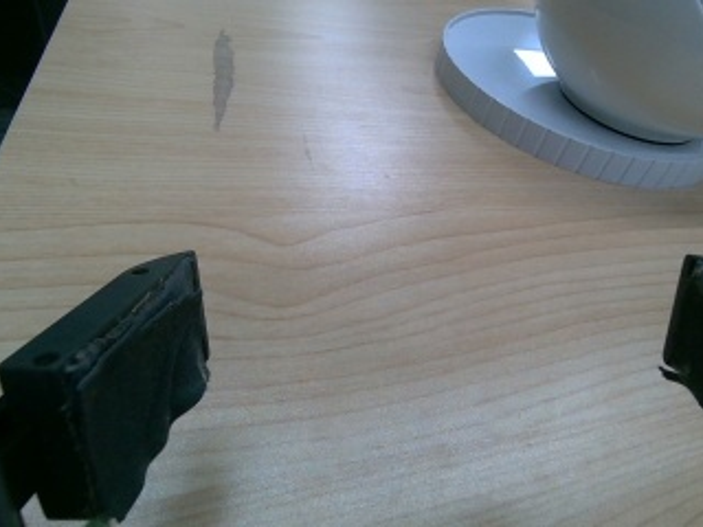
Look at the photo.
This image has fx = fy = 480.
pixel (132, 126) depth (meters): 0.19
pixel (396, 119) camera range (meters): 0.22
pixel (640, 84) camera range (meters): 0.19
pixel (587, 51) depth value (meters): 0.20
